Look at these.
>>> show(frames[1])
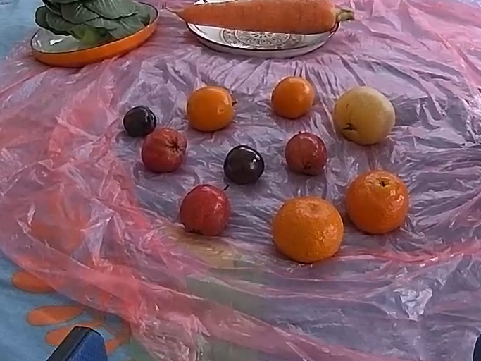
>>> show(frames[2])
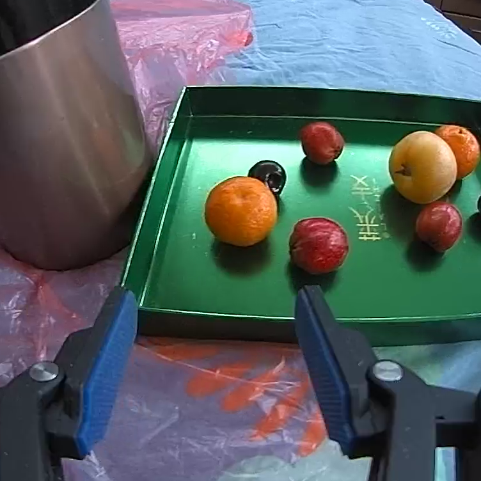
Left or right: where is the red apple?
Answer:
right
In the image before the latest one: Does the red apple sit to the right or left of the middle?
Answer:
left
